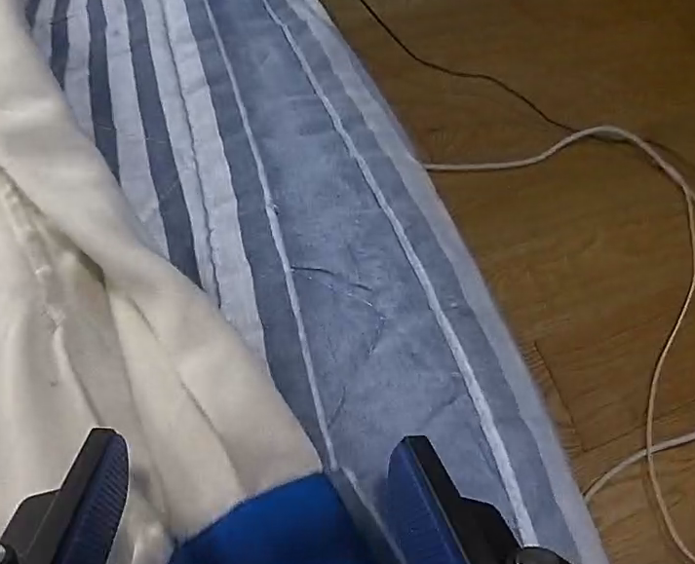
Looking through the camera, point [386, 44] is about 32.6 inches away.
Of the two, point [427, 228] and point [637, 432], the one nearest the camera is point [427, 228].
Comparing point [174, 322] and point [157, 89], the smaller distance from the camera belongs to point [174, 322].
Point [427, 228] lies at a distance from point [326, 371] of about 2.4 inches.
